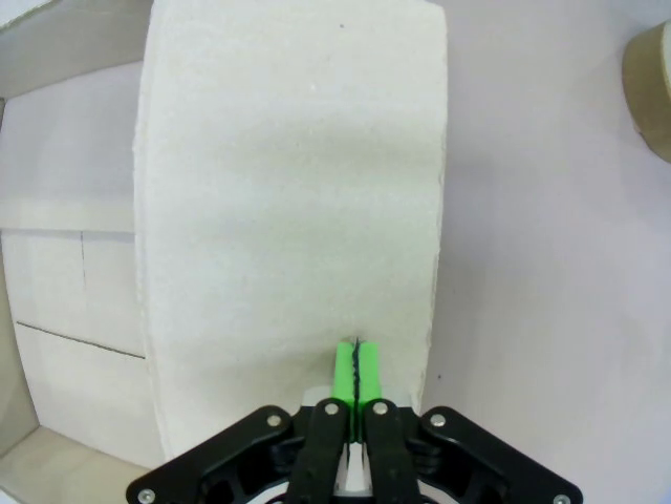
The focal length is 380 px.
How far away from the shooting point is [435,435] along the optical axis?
0.089 m

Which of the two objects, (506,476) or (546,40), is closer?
(506,476)

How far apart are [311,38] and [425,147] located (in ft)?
0.190

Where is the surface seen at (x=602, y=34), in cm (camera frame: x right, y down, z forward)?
(19.3, -16.4, 18.4)

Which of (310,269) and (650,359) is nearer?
(310,269)

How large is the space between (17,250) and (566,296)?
453 mm

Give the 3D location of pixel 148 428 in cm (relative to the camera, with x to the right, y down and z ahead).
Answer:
(-16.0, 14.3, 27.0)

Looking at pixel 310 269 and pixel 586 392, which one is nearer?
pixel 310 269

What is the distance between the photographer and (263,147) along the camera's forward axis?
123mm

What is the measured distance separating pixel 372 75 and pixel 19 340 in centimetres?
39.1

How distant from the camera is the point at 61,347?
10.43 inches

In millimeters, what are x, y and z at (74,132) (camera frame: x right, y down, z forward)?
(-203, -100, 229)

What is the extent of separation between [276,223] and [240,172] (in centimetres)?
2.2

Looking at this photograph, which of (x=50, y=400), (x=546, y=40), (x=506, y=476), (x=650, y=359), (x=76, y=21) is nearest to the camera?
(x=506, y=476)

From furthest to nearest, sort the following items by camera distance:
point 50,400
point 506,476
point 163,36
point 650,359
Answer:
1. point 50,400
2. point 650,359
3. point 163,36
4. point 506,476

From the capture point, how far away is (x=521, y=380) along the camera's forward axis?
23.5 cm

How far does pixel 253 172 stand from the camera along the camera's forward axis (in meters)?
0.124

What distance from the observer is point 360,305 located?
5.40 inches

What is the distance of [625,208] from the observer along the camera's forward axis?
207 mm

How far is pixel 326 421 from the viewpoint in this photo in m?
0.094

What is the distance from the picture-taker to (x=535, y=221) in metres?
0.216

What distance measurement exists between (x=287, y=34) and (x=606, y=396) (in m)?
0.324
